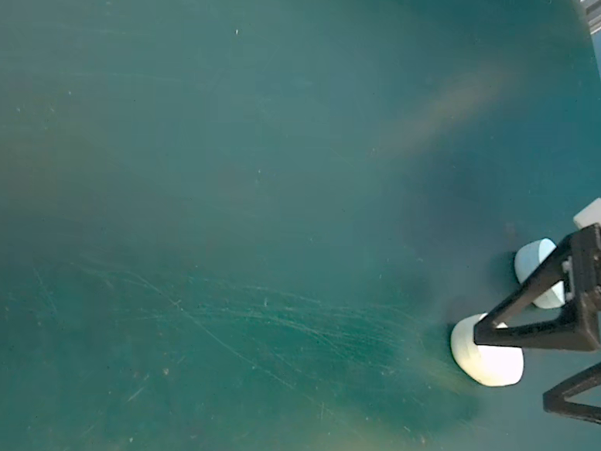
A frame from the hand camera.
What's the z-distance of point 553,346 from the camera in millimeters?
Roughly 307 mm from the viewpoint.
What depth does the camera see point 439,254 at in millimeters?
Maybe 401 mm.
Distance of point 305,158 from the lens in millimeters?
Its depth is about 339 mm.
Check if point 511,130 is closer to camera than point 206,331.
Nope.
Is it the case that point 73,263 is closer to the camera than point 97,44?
Yep.
